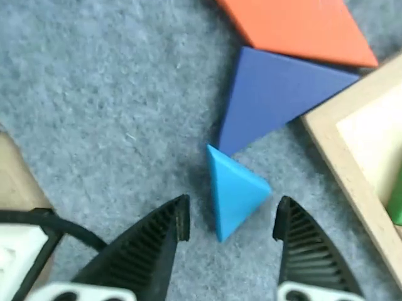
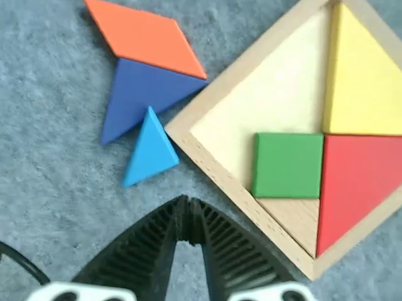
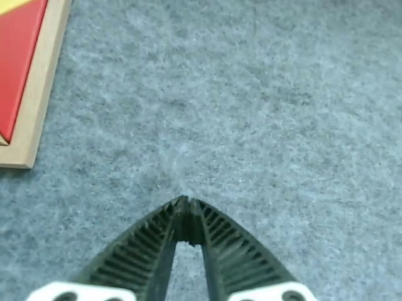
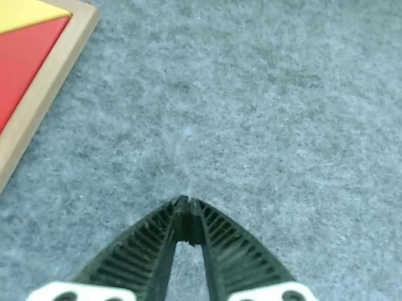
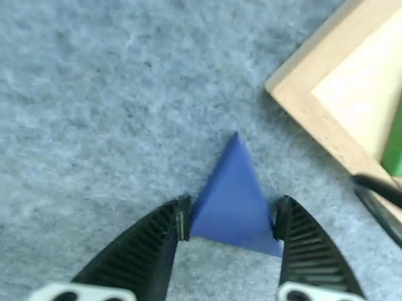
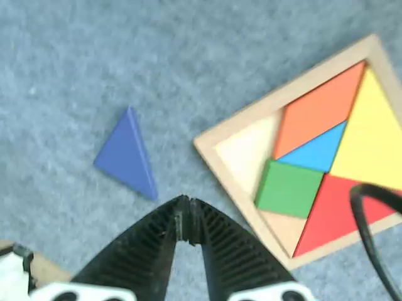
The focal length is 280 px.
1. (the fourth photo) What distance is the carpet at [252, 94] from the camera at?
17.1 cm
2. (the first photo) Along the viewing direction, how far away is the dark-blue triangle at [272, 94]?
11.0 cm
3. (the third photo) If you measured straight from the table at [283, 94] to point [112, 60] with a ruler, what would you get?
11.0 cm
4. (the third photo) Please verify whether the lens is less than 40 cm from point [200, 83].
yes
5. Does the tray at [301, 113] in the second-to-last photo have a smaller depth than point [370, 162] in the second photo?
yes
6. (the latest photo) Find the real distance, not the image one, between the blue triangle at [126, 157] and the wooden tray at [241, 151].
7.4 cm
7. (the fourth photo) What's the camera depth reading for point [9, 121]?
13.7 cm
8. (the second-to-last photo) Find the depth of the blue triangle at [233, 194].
10.7 cm
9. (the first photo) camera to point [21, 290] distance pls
13.2 cm
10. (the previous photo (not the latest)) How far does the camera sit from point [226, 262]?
13.9 cm
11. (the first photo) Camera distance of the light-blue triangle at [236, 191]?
11.4 cm
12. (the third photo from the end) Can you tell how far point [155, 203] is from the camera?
14.5 cm
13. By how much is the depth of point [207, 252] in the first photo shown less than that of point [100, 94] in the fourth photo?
2.4 cm
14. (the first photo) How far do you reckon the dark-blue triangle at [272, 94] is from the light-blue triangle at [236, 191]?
4.1 cm
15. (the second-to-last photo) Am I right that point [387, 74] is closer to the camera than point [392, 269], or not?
yes
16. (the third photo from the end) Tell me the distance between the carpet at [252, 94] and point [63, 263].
13.4 cm
